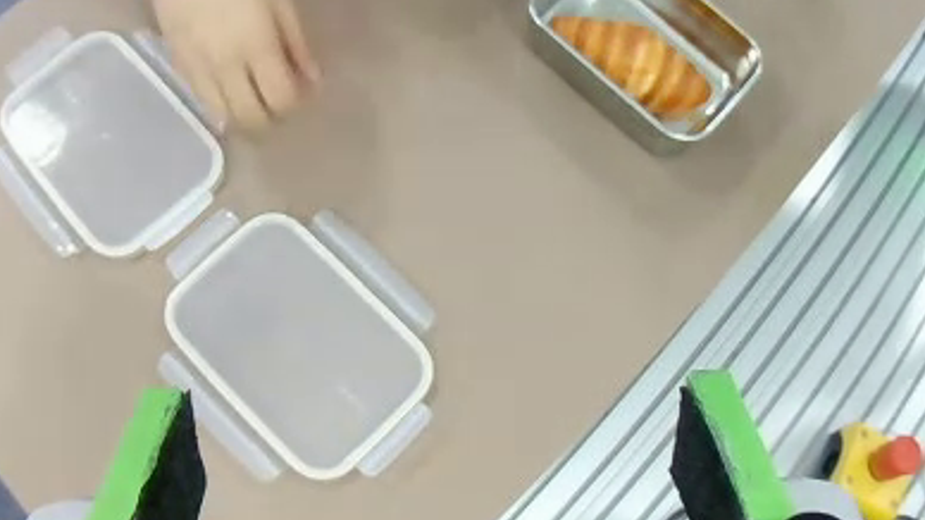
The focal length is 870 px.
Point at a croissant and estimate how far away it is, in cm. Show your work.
Position in the image: (654, 72)
Edge pixels: (587, 17), (695, 107)
Size in the image = √((695 − 587)² + (107 − 17)²) = 141 px
Real size ≈ 11.8 cm
Depth = focal length × real size / size in the image = 870 × 11.8 / 141 = 72.8 cm
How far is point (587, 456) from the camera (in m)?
0.735
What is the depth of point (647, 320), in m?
0.649
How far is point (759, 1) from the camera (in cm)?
77.6
